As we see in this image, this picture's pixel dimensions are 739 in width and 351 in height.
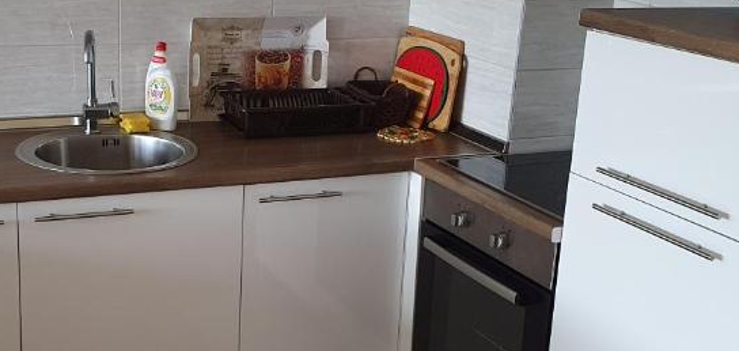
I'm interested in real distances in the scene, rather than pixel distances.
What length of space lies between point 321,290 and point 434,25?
867 millimetres

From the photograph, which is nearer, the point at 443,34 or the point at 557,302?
the point at 557,302

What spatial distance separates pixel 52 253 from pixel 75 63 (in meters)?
0.65

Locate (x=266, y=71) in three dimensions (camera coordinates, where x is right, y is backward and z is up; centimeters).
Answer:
(-29, -312, 29)

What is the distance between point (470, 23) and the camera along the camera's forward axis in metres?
3.05

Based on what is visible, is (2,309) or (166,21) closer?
(2,309)

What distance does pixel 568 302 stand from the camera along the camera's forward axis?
235cm

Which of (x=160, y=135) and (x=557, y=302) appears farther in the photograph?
(x=160, y=135)

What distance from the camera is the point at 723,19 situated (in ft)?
7.14

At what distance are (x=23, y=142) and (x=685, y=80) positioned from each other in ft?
5.31

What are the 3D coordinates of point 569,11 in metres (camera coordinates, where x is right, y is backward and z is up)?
(0.51, -2.89, 0.42)

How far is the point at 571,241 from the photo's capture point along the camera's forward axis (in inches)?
91.3

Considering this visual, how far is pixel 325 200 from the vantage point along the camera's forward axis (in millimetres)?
2775

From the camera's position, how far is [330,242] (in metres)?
2.82

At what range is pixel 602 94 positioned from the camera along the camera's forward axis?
2.19 meters

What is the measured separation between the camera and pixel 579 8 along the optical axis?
290cm

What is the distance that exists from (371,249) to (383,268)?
69 mm

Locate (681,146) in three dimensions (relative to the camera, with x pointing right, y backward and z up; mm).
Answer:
(548, -2021, 52)

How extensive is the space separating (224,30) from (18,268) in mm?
951

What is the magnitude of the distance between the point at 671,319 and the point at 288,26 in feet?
4.85

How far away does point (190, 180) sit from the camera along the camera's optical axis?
2.57m
